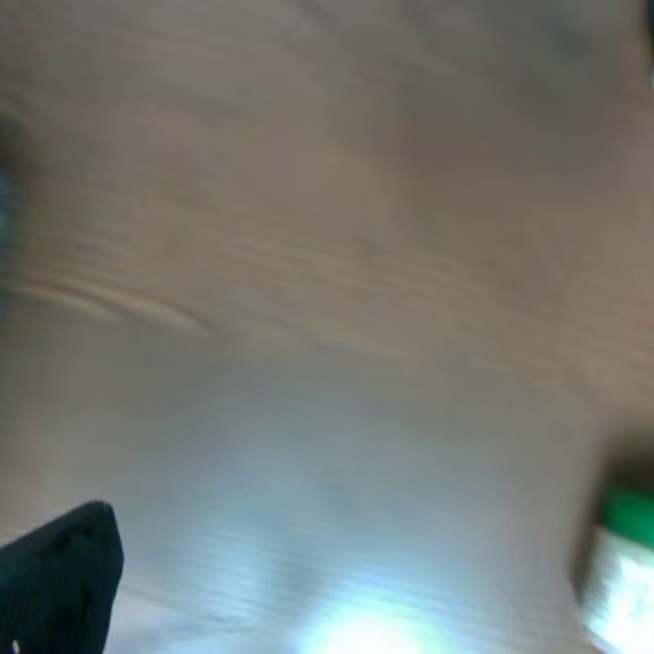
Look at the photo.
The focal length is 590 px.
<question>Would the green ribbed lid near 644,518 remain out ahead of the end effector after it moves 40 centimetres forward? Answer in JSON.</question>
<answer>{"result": false}</answer>
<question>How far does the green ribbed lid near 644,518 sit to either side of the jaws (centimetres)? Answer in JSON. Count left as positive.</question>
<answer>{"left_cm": -14.6}</answer>
